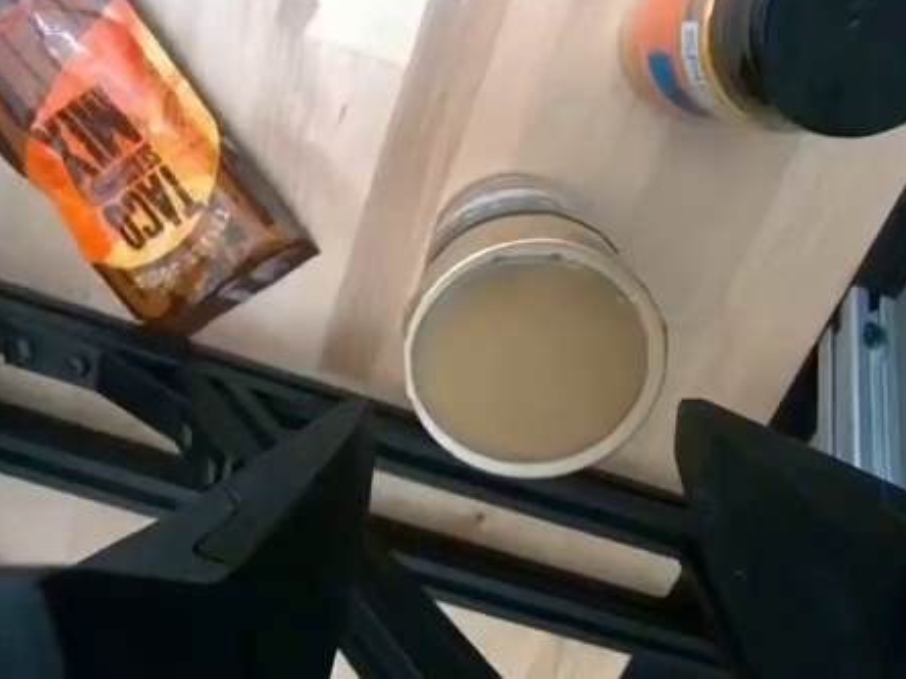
Question: Sliding the orange-red packet at (56, 76) straight sideways in the image until it meets the black lid, which direction would it travel: right or left?
Answer: Right

Question: If you stood facing the lens, would the black lid be on your right compared to the orange-red packet at (56, 76)?
Answer: No

Question: If a second camera were placed far out along the first camera's view direction, facing back at it, which object would it see as closer, the orange-red packet at (56, 76) or the black lid?
Answer: The orange-red packet

